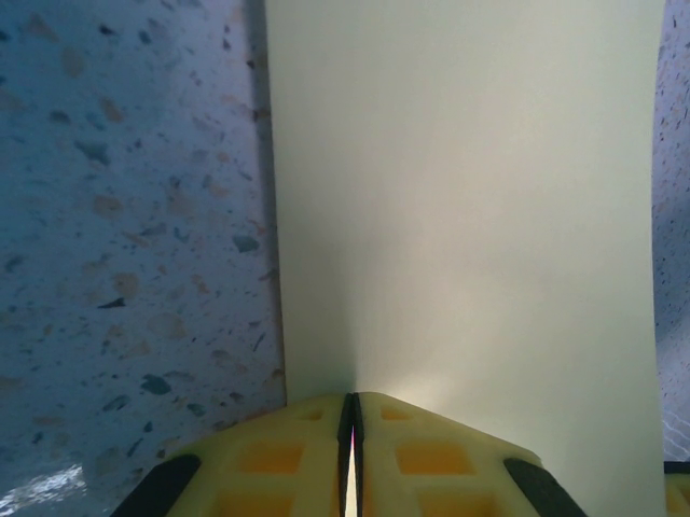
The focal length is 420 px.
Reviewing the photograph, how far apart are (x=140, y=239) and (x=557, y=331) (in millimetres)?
121

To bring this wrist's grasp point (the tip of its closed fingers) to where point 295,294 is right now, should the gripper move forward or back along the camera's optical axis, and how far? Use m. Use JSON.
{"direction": "back", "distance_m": 0.019}

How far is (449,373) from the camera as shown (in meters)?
0.106

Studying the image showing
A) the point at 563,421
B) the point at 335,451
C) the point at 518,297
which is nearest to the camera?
the point at 335,451

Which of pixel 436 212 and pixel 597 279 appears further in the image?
pixel 597 279

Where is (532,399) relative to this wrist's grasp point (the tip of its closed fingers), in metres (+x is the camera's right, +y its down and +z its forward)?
(0.059, 0.011, 0.042)

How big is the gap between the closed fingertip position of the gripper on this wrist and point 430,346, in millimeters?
24

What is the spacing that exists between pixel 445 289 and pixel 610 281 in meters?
0.075

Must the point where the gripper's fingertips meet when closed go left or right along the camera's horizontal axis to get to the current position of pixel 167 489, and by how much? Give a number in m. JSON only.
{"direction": "left", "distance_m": 0.025}

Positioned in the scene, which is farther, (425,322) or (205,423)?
(425,322)

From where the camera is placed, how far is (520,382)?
0.417ft

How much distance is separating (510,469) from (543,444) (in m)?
0.107

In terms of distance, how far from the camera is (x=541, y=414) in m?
0.142

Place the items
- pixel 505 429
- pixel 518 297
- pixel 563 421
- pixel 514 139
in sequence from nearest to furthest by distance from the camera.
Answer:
pixel 514 139 < pixel 518 297 < pixel 505 429 < pixel 563 421

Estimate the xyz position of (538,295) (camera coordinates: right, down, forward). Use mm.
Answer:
(53, 10, 115)

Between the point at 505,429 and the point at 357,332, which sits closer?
the point at 357,332

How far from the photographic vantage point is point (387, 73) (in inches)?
2.64

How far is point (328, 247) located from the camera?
74mm

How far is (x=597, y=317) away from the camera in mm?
139

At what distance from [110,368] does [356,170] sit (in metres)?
0.049

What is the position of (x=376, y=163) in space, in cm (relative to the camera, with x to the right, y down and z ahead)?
(0.5, -1.6, 7.3)

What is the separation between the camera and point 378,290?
84 millimetres

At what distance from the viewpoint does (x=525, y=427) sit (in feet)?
0.454

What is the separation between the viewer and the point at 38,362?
0.055m

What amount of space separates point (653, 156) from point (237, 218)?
0.423 ft

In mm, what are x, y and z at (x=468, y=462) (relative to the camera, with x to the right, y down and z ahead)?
(19, 31, 63)
